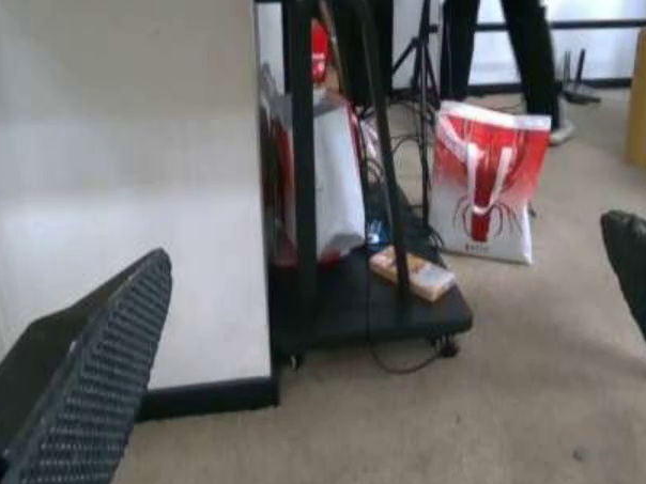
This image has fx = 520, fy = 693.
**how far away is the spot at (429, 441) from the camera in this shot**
That's 90.1 cm.

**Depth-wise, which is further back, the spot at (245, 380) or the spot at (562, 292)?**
The spot at (562, 292) sits farther back.

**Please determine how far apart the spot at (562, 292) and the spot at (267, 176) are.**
About 74.0 cm apart.

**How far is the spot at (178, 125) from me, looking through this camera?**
Around 80.8 cm.

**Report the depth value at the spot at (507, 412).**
Depth: 94.5 cm.

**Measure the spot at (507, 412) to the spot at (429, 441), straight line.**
I'd say 16.0 cm.

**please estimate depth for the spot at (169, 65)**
I'd say 77.9 cm.

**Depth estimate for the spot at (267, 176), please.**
The camera is 112.5 cm from the spot at (267, 176).

